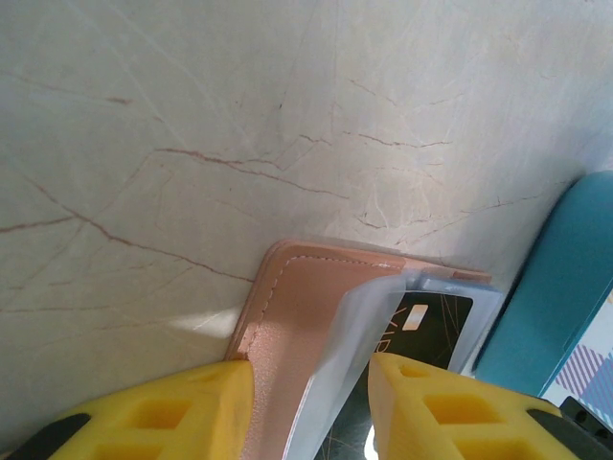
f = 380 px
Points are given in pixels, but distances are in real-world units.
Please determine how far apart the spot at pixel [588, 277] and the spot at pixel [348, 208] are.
7.8 inches
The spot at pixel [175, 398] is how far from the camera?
2.7 inches
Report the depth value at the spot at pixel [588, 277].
8.4 inches
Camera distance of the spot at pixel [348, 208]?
3.7 inches
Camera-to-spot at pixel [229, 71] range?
2.3 inches
